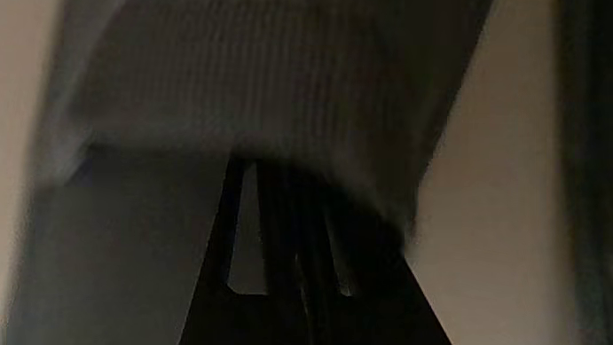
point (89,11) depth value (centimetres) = 13.3
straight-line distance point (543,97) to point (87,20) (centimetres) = 11.0
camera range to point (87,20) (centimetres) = 13.3
